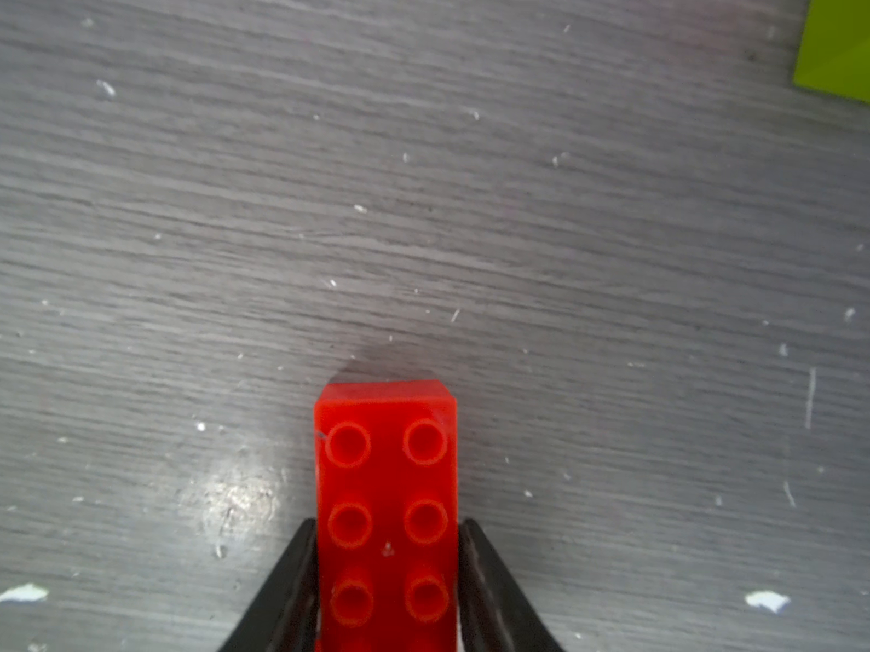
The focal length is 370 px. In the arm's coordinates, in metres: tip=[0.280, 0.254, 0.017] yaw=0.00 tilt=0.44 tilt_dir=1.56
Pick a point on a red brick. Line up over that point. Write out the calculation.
Red brick: at (387, 450)
Where the gripper would land: (398, 536)
Error right in the image ≈ -0.003 m
Error up in the image ≈ 0.027 m
Image right, in the arm's axes = (cos(yaw), sin(yaw)) = (cos(0.00), sin(0.00)) = (1.000, 0.000)
Image up, in the arm's axes = (-sin(yaw), cos(yaw)) = (0.000, 1.000)
Move = error right × image right + error up × image up = -0.003 × (1.000, 0.000) + 0.027 × (0.000, 1.000) = (-0.003, 0.027) m
Target = tip + move = (0.280, 0.254) + (-0.003, 0.027) = (0.277, 0.281) m
Distance to move = √((-0.003)² + 0.027²) = 0.027 m
Lined up before moving (within 0.02 m)? 0.027 ≥ 0.02, so no
